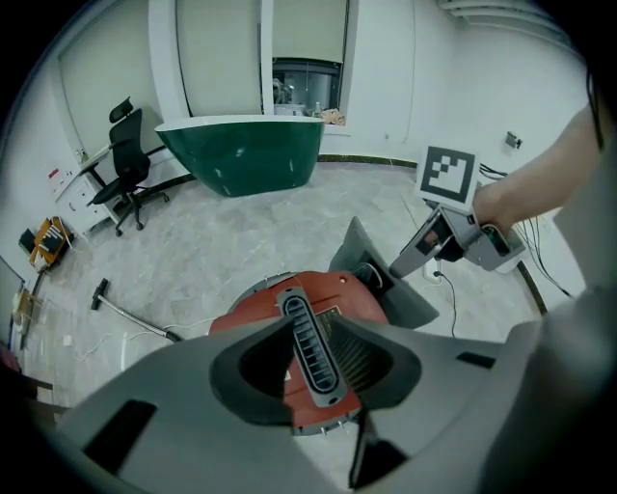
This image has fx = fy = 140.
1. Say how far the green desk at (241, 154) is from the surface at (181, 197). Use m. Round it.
0.90 m.
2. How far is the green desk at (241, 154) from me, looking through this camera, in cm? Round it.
81 cm.
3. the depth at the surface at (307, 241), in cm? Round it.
84 cm.
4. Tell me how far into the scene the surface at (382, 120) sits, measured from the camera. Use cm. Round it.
132 cm.
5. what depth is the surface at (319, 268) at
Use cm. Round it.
73 cm.
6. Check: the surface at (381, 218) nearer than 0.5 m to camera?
No.
